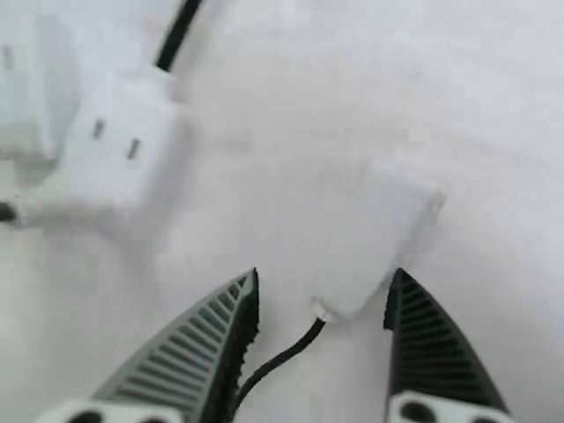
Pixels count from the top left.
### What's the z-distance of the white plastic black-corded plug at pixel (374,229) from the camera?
13.1 centimeters or so.

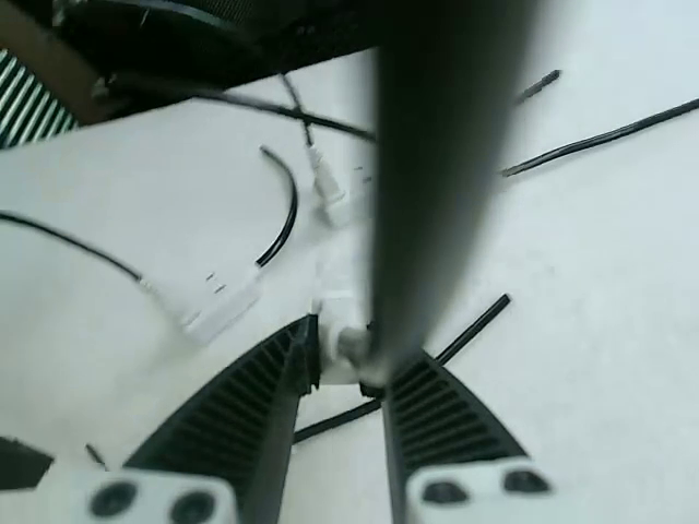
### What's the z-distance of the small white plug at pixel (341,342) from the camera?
12.7 centimeters or so.

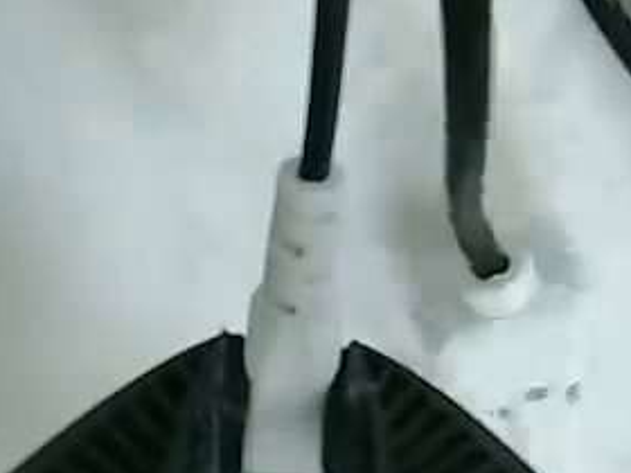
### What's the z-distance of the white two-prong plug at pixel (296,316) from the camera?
12.6 centimeters or so.

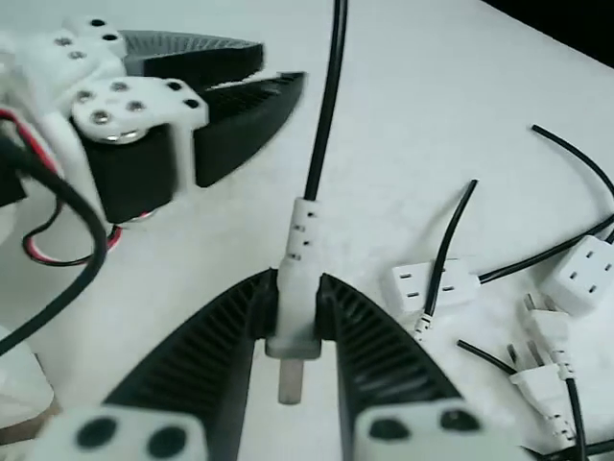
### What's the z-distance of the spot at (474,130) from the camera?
35.9 centimeters or so.

